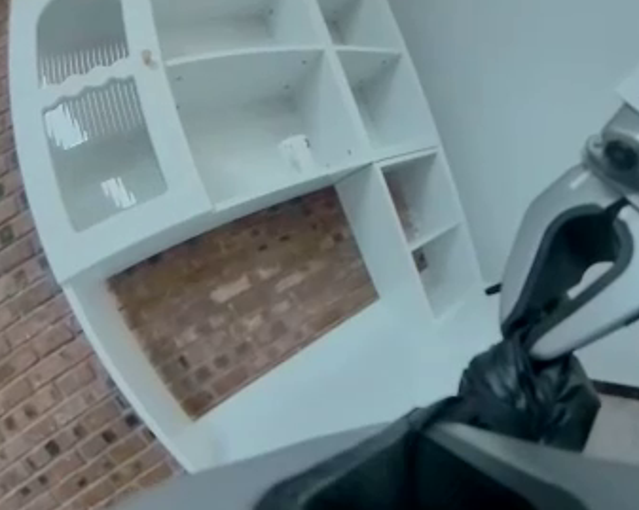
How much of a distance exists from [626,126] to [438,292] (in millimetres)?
957

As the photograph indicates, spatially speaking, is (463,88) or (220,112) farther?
(463,88)

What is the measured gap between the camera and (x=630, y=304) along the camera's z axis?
0.272ft

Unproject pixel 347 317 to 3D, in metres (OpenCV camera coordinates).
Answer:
(0.099, 0.228, 1.024)

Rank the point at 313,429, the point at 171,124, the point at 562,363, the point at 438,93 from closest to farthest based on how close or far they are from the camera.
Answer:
the point at 562,363 < the point at 171,124 < the point at 313,429 < the point at 438,93

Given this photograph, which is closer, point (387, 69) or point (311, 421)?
point (311, 421)

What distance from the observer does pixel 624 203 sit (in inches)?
3.84

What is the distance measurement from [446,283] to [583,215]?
0.972 meters

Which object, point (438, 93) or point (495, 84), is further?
point (438, 93)

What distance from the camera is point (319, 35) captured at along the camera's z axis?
678mm

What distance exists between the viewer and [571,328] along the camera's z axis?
0.105m

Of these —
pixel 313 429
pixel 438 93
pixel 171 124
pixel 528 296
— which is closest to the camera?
pixel 528 296

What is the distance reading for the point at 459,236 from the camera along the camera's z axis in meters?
0.896

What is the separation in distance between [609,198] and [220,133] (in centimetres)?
88.4

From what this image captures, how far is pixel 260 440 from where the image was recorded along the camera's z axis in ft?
2.121

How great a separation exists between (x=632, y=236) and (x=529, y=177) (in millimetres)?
1065

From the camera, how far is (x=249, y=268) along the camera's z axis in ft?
2.930

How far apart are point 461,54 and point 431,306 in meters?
1.003

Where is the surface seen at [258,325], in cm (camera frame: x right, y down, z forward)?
(-19.4, 21.5, 89.2)

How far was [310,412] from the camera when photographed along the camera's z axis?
67.7 cm

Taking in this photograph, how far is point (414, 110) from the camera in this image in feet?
2.794

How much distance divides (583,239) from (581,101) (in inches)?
38.11

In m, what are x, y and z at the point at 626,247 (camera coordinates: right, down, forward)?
(0.149, -0.008, 0.090)
